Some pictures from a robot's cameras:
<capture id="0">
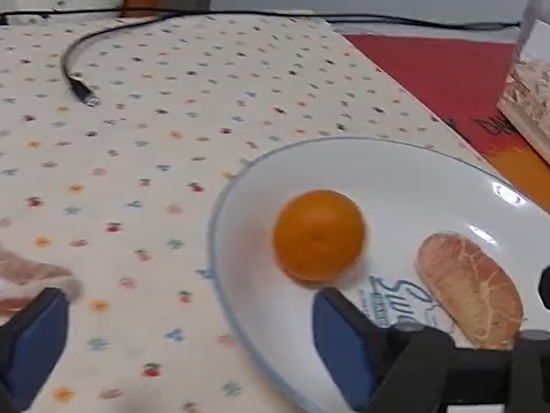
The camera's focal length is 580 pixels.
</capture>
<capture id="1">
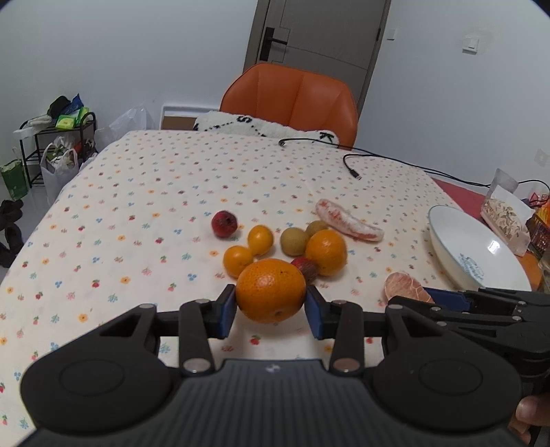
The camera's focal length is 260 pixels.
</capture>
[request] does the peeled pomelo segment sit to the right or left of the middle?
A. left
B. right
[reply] B
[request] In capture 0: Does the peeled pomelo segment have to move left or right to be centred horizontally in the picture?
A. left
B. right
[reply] A
